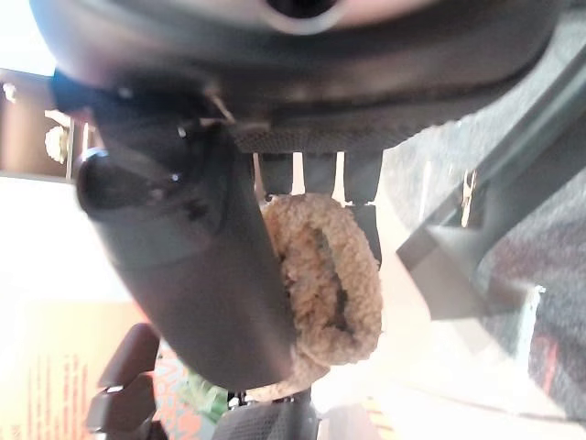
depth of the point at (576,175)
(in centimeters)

Approximately 21.4cm.

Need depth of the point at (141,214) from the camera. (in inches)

2.1in.

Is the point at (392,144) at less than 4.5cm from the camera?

Nope

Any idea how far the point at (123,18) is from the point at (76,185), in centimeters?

approx 3.3cm

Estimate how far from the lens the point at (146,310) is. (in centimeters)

It's roughly 6.8cm from the lens.

